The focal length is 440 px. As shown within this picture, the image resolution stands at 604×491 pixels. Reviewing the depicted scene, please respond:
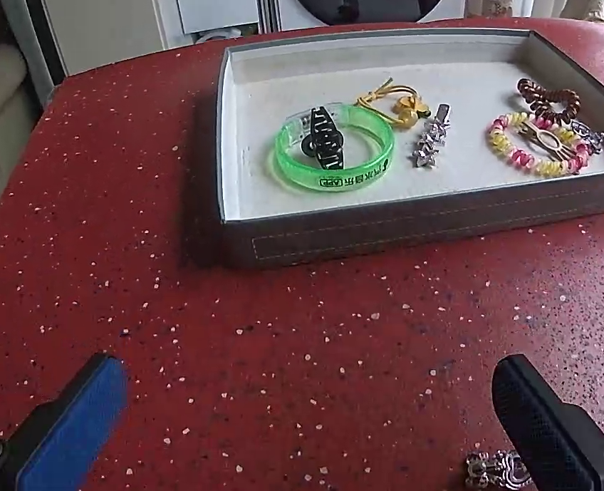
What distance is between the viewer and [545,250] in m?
0.217

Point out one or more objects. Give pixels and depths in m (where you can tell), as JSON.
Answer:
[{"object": "green bangle", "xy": [335, 180]}, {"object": "pink-yellow coil bracelet", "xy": [538, 150]}, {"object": "small silver trinket", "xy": [498, 470], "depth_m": 0.141}, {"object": "red speckled table", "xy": [304, 328], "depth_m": 0.200}, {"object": "grey tray", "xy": [445, 228], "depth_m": 0.217}]

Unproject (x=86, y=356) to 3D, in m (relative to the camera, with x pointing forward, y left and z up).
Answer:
(0.197, 0.108, -0.056)

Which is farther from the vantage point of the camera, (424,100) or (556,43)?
(556,43)

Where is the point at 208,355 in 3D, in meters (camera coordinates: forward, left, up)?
(0.195, 0.043, -0.050)

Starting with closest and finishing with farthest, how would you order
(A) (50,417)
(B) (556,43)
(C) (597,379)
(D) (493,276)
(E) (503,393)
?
(A) (50,417)
(E) (503,393)
(C) (597,379)
(D) (493,276)
(B) (556,43)

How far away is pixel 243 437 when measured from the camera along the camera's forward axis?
16.7cm

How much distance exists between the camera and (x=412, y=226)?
21.2cm

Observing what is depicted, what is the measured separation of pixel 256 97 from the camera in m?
0.340

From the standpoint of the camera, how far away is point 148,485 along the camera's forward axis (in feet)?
0.506

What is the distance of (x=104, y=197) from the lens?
0.279 metres

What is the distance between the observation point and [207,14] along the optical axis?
1.132m

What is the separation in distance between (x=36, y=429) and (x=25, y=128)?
1.065 meters

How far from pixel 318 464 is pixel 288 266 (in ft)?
0.334

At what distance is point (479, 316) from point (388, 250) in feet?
0.192

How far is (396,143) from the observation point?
280 millimetres

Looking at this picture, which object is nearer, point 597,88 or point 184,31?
point 597,88

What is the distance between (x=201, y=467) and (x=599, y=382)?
0.590ft
